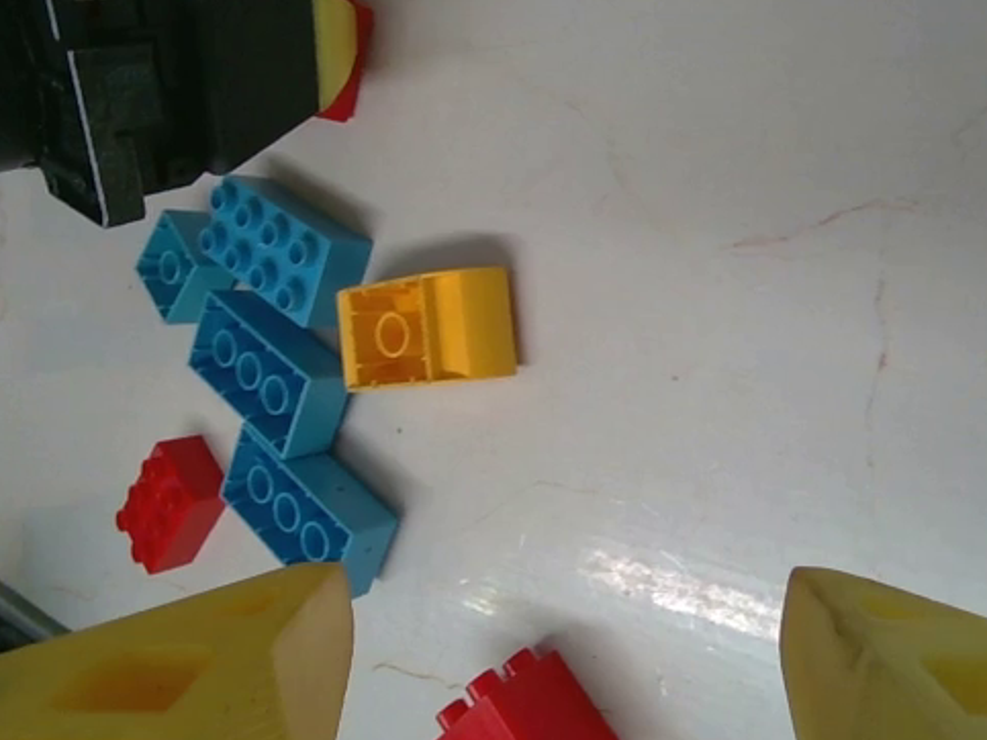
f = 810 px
From the camera's view, does putting your hand on the left side of the yellow lego located at (426, 328) and pushing move the yellow lego located at (426, 328) toward the red lego located at (172, 510)?
(A) no
(B) yes
=> A
Turn this picture upside down. Is the yellow lego located at (426, 328) then on the left or right of the red lego located at (172, 510)?
(A) right
(B) left
=> B
